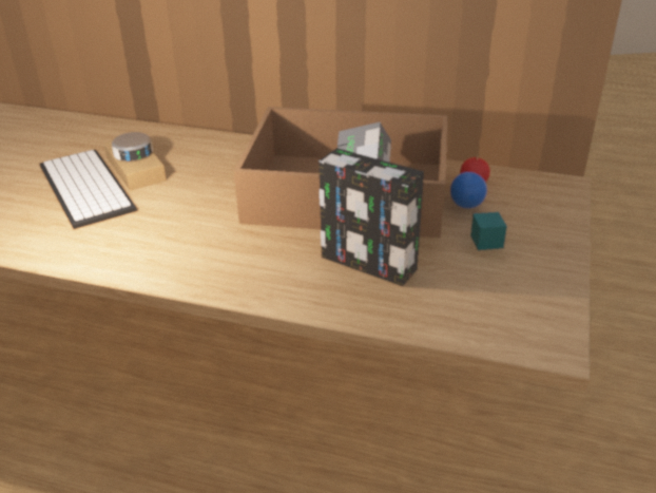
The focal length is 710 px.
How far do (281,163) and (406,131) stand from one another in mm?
294

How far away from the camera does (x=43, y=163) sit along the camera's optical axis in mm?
1611

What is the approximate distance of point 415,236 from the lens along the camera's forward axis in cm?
121.9

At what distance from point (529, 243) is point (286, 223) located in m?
0.47

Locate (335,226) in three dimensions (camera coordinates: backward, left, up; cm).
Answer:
(-125.5, -1.4, 3.6)

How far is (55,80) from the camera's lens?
217.0cm

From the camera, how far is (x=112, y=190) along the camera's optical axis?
4.926 feet

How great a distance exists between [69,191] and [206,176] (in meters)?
0.29

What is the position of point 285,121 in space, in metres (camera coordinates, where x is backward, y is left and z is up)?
(-1.594, 0.096, 0.281)

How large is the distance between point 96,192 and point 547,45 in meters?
1.09

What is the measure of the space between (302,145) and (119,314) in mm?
872

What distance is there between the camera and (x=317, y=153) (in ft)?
5.34

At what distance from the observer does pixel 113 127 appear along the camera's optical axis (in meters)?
1.79

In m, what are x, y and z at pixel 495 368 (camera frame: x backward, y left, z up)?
(-1.098, -0.260, -0.190)

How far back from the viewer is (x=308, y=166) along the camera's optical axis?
1602mm

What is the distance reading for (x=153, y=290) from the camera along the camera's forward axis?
4.084 feet

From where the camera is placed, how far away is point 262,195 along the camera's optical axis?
1370mm

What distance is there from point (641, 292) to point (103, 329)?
1.62m
